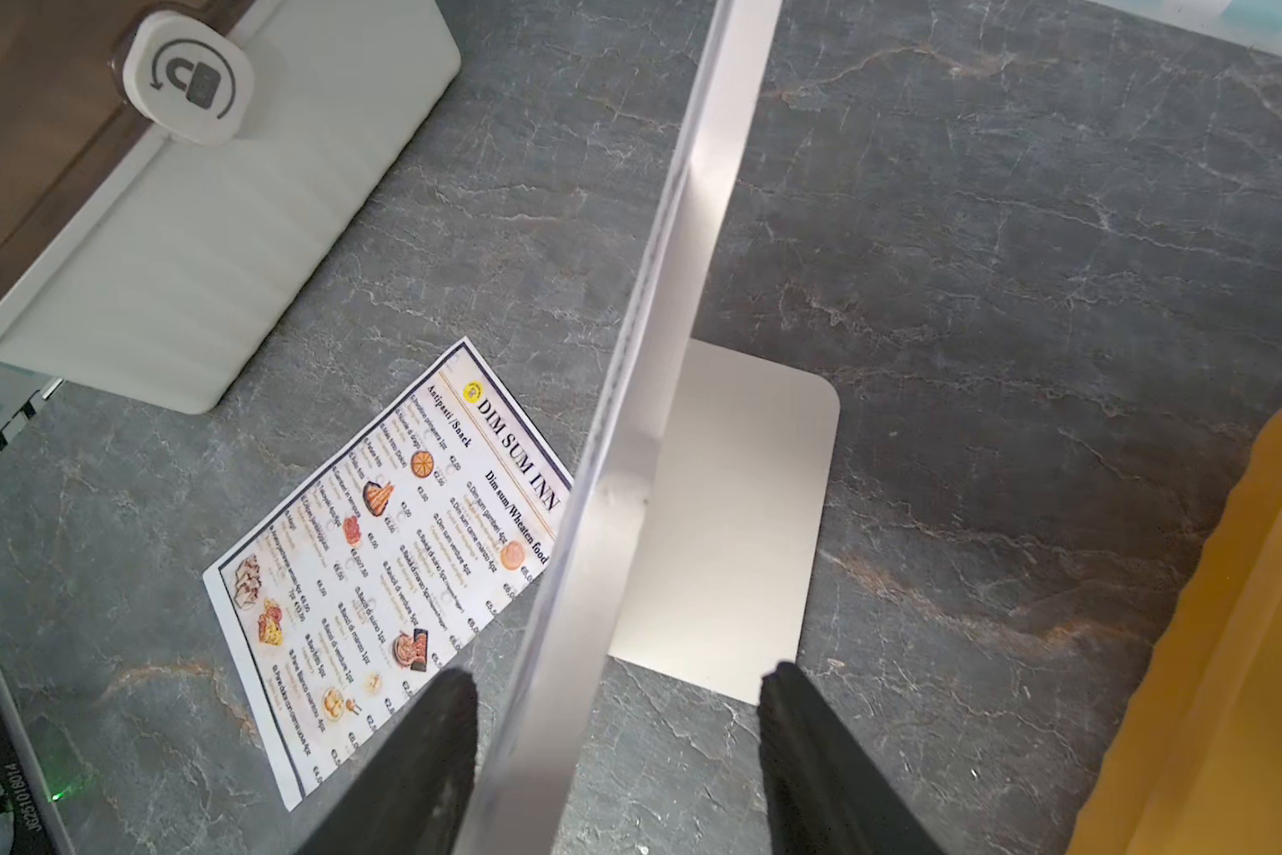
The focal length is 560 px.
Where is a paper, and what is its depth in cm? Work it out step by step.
Position in the image: (388, 560)
Edges: (246, 692), (535, 429)
Span in pixels = sqrt((535 - 246)^2 + (692 - 429)^2) = 391 px
Physical span: about 21.0 cm
Depth = focal length * physical span / span in pixels = 560 * 21.0 / 391 = 30.1 cm
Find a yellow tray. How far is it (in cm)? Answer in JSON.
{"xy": [1260, 797], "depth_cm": 20.5}
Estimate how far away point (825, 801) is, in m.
0.07
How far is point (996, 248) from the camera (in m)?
0.29
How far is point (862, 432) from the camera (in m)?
0.28
